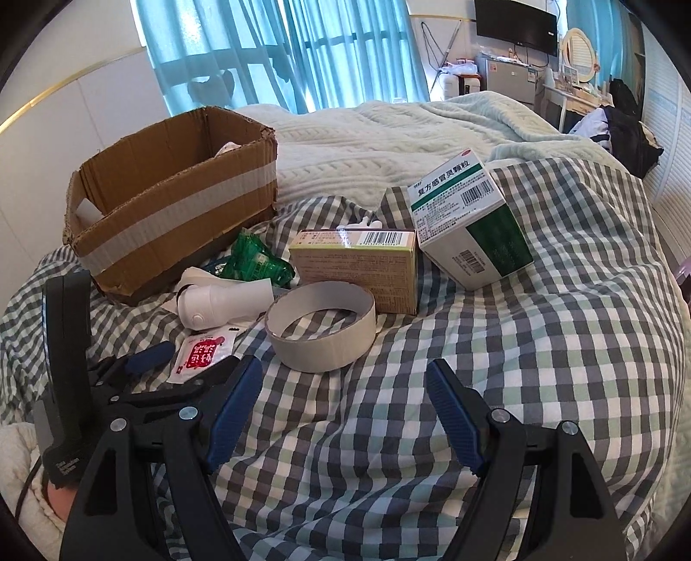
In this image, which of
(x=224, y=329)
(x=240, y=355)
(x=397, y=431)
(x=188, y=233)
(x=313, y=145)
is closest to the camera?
(x=397, y=431)

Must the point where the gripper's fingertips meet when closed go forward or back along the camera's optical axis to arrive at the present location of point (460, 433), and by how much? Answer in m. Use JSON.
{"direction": "back", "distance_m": 0.057}

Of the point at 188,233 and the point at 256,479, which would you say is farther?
the point at 188,233

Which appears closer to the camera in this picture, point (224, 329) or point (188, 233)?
point (224, 329)

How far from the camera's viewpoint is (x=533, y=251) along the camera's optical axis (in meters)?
0.206

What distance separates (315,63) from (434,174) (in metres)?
2.356

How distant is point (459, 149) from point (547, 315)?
1.268 feet

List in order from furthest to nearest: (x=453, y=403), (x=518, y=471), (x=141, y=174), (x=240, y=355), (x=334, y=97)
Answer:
(x=334, y=97) → (x=141, y=174) → (x=240, y=355) → (x=453, y=403) → (x=518, y=471)

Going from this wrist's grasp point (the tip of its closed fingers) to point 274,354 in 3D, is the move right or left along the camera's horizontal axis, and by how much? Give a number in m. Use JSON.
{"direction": "left", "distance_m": 0.056}

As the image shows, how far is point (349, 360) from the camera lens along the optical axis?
0.182 m

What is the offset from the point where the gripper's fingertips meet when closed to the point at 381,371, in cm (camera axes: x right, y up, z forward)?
(2.2, -1.6, 3.5)

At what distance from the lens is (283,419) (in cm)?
16.8

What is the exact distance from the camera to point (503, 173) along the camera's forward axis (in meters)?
0.244

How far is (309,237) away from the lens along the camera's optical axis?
8.79 inches

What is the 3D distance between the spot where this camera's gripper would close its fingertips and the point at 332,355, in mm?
48

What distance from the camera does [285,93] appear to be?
1466 millimetres

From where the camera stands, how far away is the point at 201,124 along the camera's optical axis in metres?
0.357

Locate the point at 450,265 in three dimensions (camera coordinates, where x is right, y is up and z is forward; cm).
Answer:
(8.6, 1.9, 20.6)

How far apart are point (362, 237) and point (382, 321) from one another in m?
0.075

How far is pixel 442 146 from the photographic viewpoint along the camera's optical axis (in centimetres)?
41.2

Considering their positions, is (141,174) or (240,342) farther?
(141,174)

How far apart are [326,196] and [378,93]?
7.096ft

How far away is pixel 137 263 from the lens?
0.742ft

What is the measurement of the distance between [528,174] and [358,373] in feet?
0.919

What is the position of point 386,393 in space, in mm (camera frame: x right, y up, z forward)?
(25, -62, 147)

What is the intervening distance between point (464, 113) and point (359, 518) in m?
0.730

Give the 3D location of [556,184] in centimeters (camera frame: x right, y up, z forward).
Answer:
(23.5, 11.6, 21.0)
